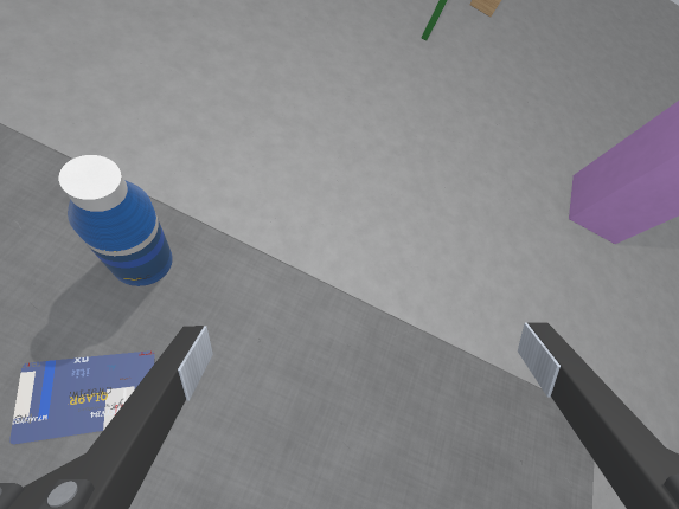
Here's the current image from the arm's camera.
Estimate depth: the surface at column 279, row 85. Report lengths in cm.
Relative to the camera, the surface at column 279, row 85 sits at a depth of 157.3 cm.
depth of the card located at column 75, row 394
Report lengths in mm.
In this image, the depth of the card located at column 75, row 394 is roughly 261 mm.
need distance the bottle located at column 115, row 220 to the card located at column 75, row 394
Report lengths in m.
A string stretched from the bottle located at column 115, row 220 to the card located at column 75, row 394 would measure 0.141 m.
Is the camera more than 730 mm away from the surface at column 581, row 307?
Yes
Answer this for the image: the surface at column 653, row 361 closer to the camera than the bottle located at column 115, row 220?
No
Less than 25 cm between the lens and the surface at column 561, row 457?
No
